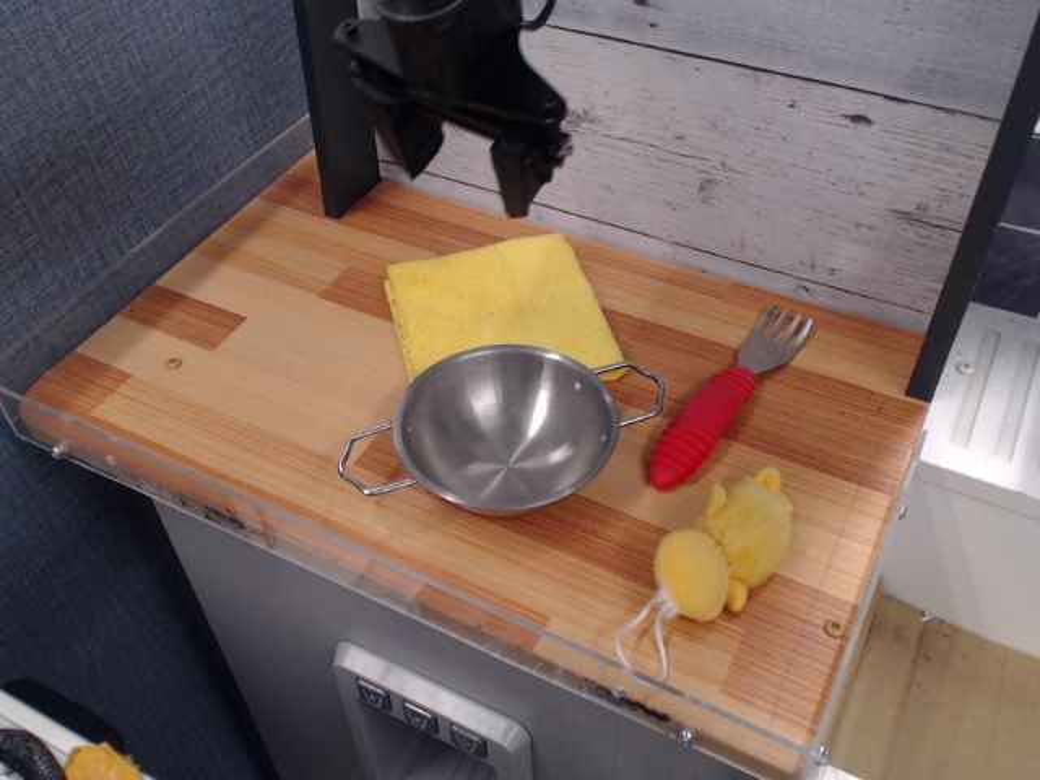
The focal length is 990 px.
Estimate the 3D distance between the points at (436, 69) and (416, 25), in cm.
2.0
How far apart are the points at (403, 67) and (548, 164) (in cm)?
7.5
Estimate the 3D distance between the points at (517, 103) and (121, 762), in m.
0.251
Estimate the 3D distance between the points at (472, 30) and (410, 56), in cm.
2.5
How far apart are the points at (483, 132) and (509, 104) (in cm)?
3.2
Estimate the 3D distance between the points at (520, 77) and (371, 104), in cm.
7.1
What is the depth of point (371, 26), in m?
0.395
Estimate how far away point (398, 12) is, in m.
0.333
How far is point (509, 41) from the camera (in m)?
0.379
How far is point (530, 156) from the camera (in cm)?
38.5
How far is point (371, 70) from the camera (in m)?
0.401
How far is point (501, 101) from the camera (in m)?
0.366
